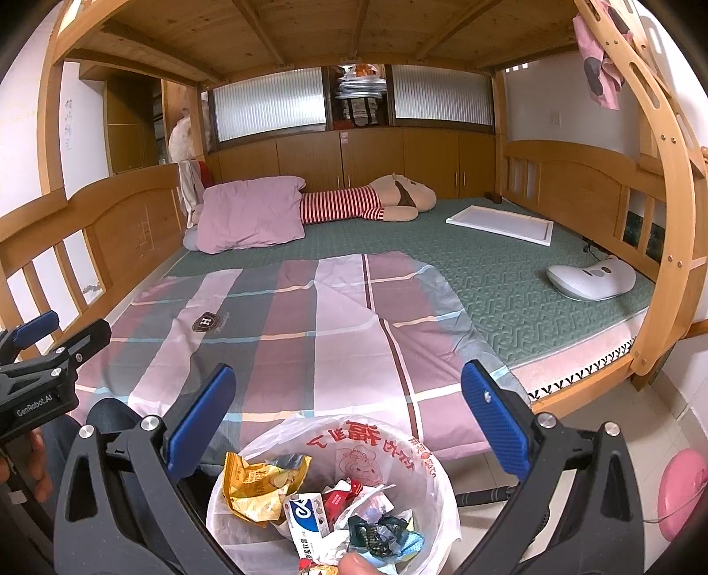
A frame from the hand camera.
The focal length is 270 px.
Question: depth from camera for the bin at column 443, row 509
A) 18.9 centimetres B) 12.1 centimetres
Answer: A) 18.9 centimetres

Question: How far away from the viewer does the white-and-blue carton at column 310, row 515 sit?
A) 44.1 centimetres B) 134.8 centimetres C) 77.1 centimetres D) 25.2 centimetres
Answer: D) 25.2 centimetres

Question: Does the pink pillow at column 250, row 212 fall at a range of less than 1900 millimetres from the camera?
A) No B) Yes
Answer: B) Yes

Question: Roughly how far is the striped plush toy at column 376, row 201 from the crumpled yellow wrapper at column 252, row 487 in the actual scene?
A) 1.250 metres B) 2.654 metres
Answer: A) 1.250 metres

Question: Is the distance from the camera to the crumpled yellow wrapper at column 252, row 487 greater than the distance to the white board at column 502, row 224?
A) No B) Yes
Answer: A) No

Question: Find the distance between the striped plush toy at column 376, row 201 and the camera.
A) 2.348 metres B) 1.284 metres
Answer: B) 1.284 metres

